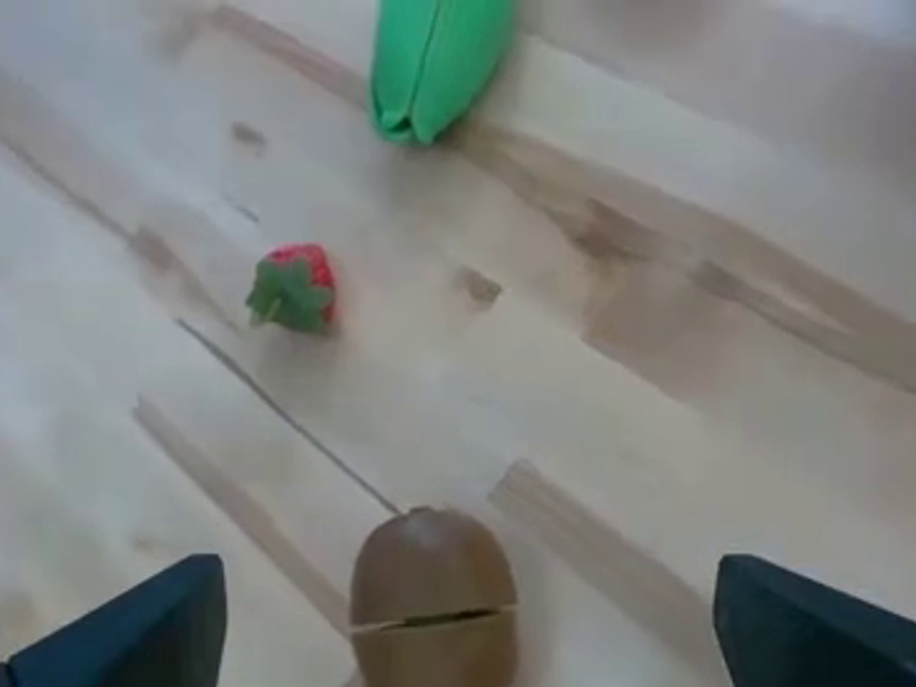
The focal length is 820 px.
Give the distance from the end effector fingertips to the kiwi at (x=431, y=617). [mm]

approx. 123 mm

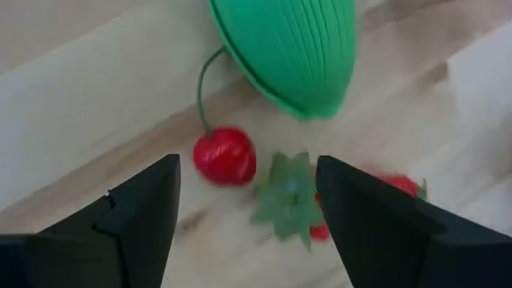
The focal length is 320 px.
Give the distance from the end effector fingertips to the small red cherry at (x=225, y=156). [mm]

approx. 18 mm

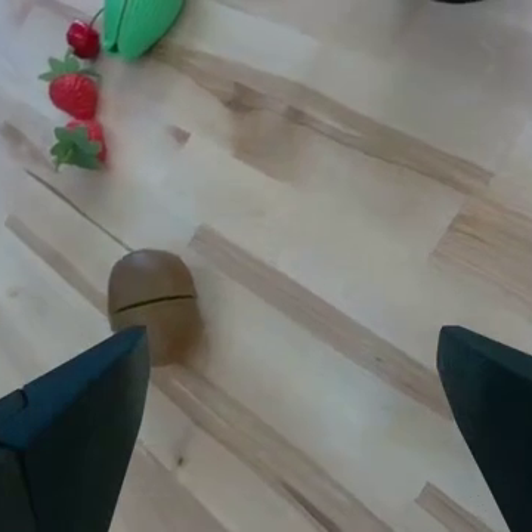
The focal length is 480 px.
Give the distance from the end effector fingertips to the brown kiwi at (x=154, y=302). [mm]

approx. 158 mm

